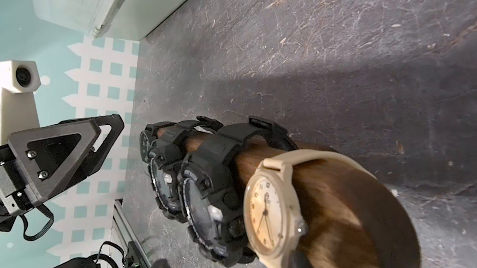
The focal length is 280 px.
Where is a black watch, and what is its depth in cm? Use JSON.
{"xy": [166, 150], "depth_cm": 18.8}
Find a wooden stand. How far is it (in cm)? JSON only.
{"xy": [360, 245], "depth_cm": 8.5}
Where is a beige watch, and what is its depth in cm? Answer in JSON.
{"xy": [274, 220], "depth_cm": 10.0}
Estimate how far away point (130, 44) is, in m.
0.767
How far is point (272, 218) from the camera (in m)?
0.101
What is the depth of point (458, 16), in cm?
14.2
